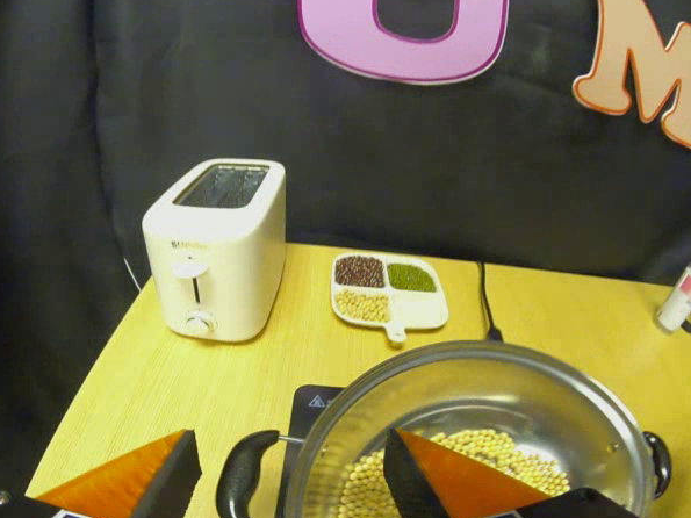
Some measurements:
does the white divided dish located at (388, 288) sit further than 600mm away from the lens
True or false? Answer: False
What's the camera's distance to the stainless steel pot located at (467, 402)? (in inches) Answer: 10.2in
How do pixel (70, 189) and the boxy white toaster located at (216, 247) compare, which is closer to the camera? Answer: The boxy white toaster located at (216, 247)
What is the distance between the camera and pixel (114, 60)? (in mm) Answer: 373mm
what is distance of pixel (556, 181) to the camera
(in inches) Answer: 18.5in
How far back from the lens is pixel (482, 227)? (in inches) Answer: 20.8in
